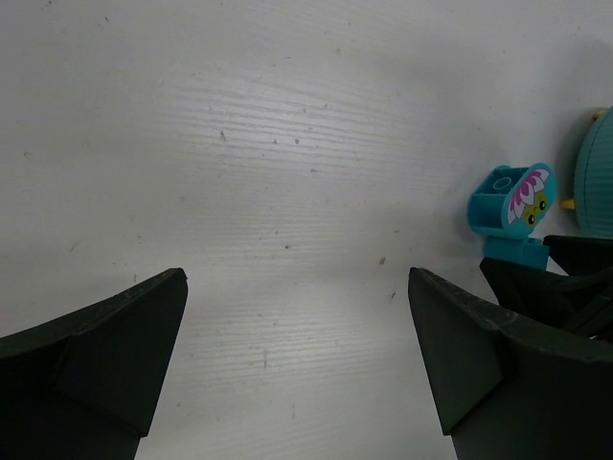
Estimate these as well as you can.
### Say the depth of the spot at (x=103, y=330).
Looks like 9.3 centimeters.

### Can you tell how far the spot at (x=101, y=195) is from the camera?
Its depth is about 18.1 centimeters.

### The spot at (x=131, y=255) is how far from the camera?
That's 19.0 centimeters.

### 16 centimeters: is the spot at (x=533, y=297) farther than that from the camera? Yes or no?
Yes

